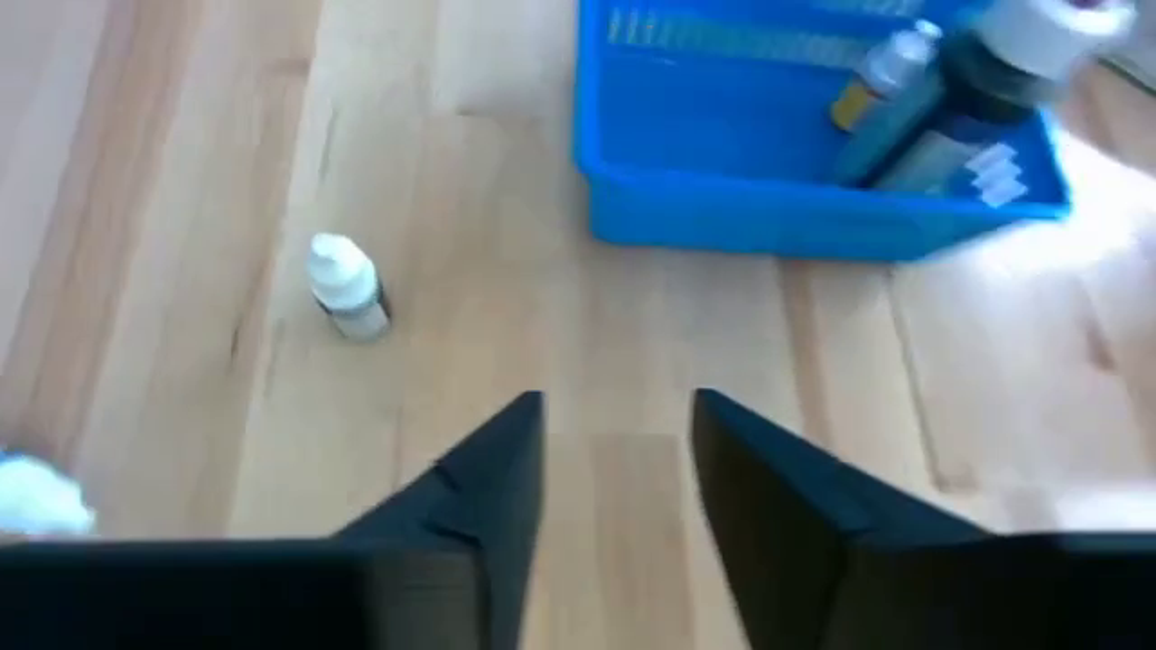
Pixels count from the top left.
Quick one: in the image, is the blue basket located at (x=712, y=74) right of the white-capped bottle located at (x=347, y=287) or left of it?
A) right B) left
A)

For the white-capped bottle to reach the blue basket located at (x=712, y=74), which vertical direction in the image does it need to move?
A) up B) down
A)

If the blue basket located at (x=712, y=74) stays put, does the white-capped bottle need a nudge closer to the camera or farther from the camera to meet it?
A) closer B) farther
B)

